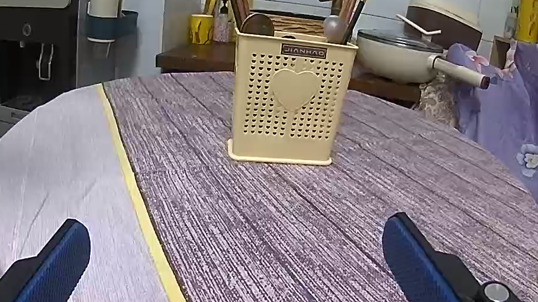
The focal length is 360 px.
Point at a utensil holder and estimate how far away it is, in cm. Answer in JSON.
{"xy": [292, 79], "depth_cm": 40.8}
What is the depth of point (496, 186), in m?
0.41
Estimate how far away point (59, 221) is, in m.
0.28
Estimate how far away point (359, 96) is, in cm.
79.8
